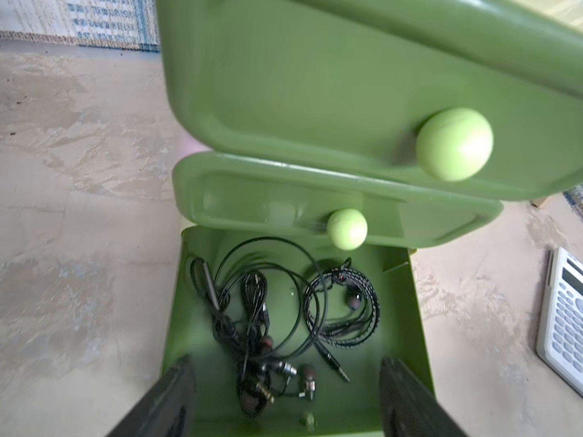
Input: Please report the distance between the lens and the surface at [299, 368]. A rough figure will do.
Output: 23 cm
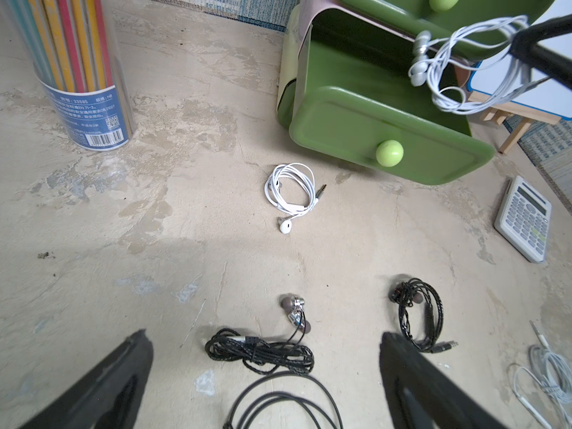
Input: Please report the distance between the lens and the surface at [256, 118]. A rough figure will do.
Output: 35 cm
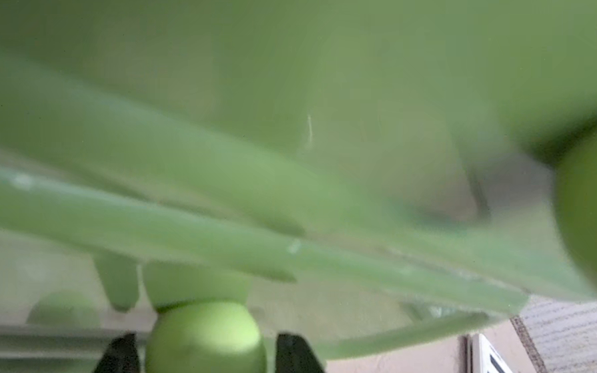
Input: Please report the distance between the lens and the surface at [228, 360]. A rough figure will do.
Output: 9 cm
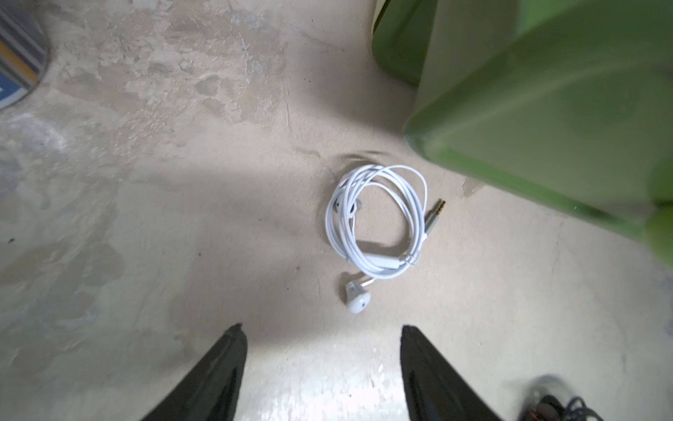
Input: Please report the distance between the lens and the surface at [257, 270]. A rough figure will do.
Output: 13 cm
